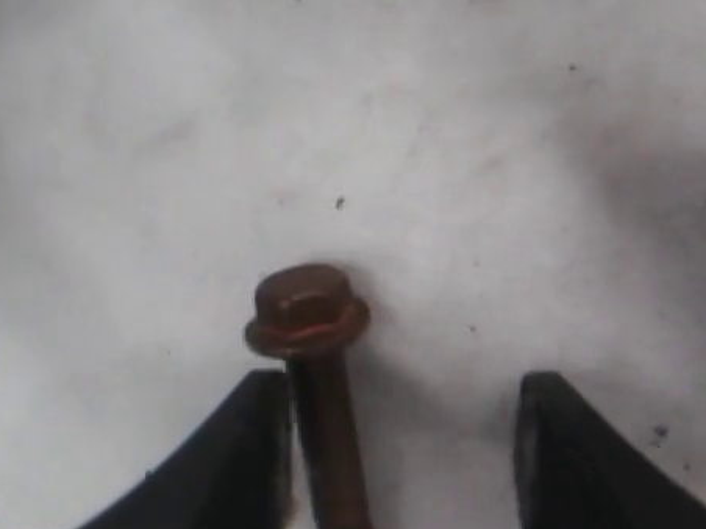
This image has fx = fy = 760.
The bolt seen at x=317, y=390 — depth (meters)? Approximately 0.128 m.
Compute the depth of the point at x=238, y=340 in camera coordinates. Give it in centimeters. Approximately 14.5 cm.
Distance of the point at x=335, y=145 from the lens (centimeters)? Approximately 12.8 cm.
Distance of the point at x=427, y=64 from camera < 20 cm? Yes.
